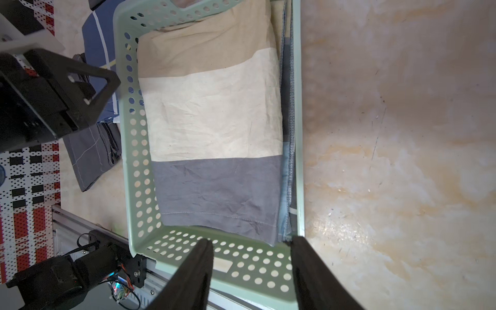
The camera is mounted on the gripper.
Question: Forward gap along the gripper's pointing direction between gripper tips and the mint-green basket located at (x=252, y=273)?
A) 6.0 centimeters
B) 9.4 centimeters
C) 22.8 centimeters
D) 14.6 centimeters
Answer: A

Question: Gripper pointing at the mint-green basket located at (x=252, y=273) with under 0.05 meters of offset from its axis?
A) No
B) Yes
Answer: A

